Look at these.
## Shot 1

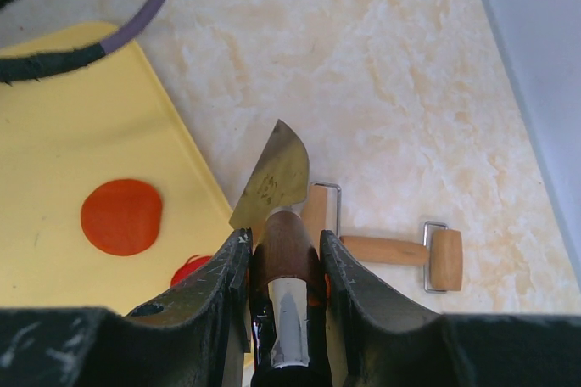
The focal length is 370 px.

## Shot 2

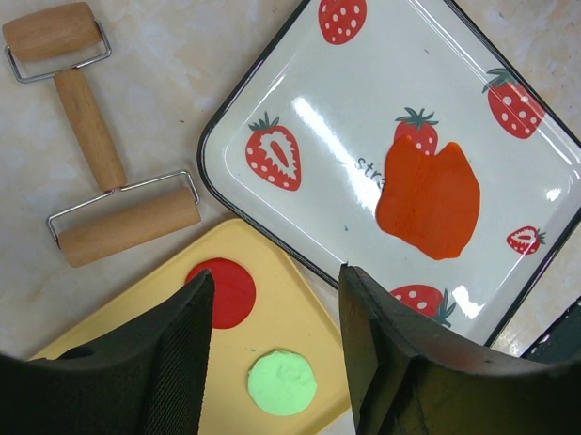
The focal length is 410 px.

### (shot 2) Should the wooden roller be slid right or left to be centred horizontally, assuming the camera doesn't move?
Right.

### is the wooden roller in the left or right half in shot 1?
Right.

